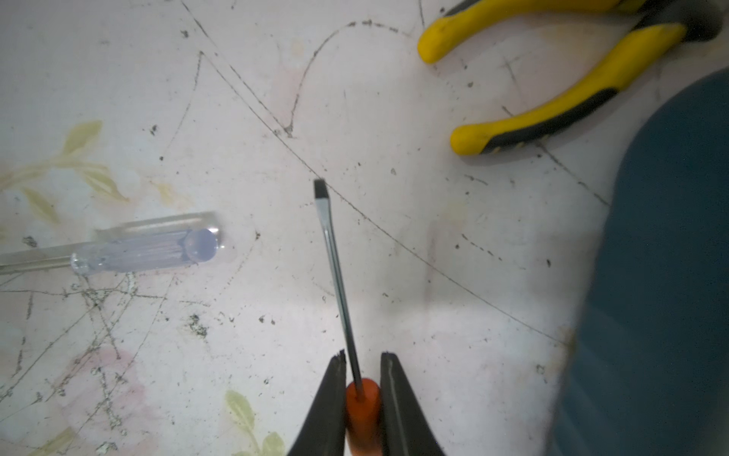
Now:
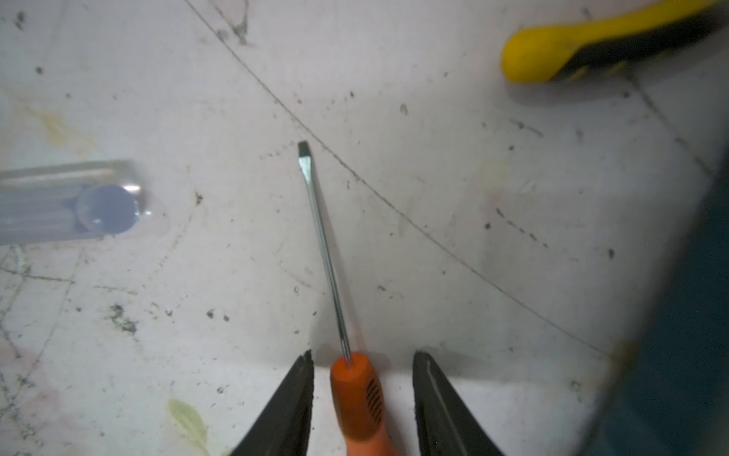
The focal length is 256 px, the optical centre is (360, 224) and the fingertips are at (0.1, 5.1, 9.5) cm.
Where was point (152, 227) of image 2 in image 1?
[224, 256]
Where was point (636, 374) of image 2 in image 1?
[580, 354]
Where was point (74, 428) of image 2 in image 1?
[152, 417]
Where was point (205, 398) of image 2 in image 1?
[254, 389]
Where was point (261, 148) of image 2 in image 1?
[300, 200]
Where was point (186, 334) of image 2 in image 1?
[243, 335]
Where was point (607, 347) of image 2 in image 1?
[559, 335]
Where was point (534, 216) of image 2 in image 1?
[489, 238]
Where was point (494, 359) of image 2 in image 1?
[474, 348]
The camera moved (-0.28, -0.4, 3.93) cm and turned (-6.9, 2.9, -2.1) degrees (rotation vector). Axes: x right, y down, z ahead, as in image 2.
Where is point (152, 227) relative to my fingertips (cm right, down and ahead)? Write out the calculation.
Same point in image 1: (224, 256)
Lens distortion: small
Without the rotation = (224, 256) rotated by (6.9, -2.9, 2.1) degrees = (207, 220)
Disparity in x = 207 - 152 = 55 px
Pixels from centre = 207 - 360 = -153 px
Depth = (focal length * move right - pixels from centre * move ahead) / disparity = (256 * (-0.28) - (-153) * 3.93) / 55 = (-71.68 - (-601.29)) / 55 = 529.61 / 55 = 9.6 cm
Right of the camera = (x - centre x) * depth / focal length = (152 - 360) * 9.6 / 256 = -7.8 cm
Down from the camera = (y - centre y) * depth / focal length = (227 - 224) * 9.6 / 256 = 0.1 cm
From the fingertips = (right, down, depth) - fingertips = (-7.8, 0.1, 9.6) - (0.1, 5.1, 9.5) = (-7.9, -5.0, 0.1) cm
Would the fingertips close on that exact spot? no
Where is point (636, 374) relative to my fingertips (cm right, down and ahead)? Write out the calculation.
Same point in image 1: (580, 354)
Lens distortion: small
Without the rotation = (580, 354) rotated by (6.9, -2.9, 2.1) degrees = (544, 320)
Disparity in x = 544 - 636 = -92 px
Pixels from centre = 544 - 360 = 184 px
Depth = (focal length * move right - pixels from centre * move ahead) / disparity = (256 * (-0.28) - 184 * 3.93) / (-92) = (-71.68 - 723.12) / (-92) = -794.8 / (-92) = 8.6 cm
Right of the camera: about 9.4 cm
Down from the camera: about 4.7 cm
From the fingertips = (right, down, depth) - fingertips = (9.4, 4.7, 8.6) - (0.1, 5.1, 9.5) = (9.3, -0.4, -0.9) cm
Would the fingertips close on that exact spot? no
